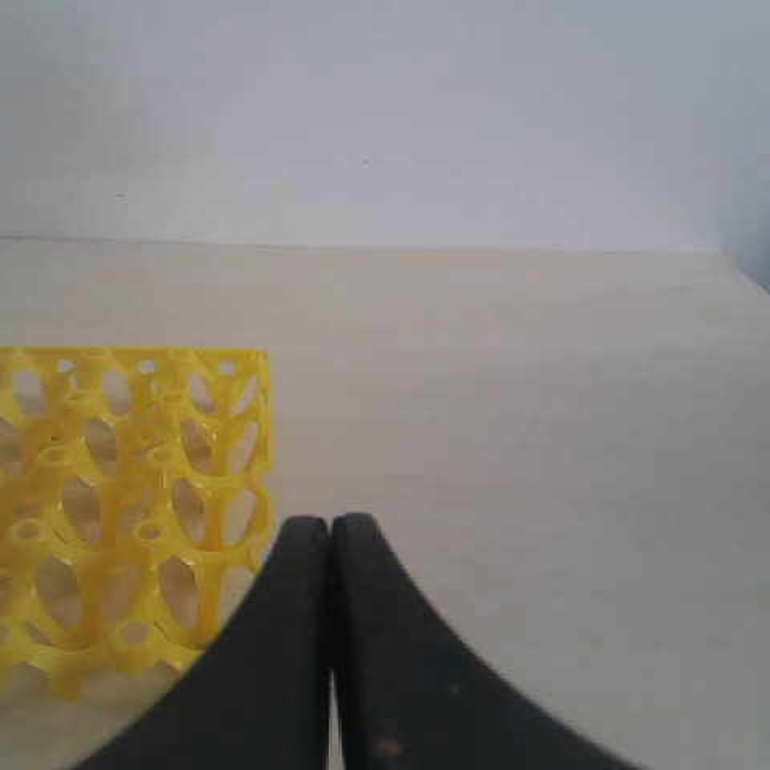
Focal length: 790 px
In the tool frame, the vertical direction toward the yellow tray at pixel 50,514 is down.
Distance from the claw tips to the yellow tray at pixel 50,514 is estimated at 258 mm.
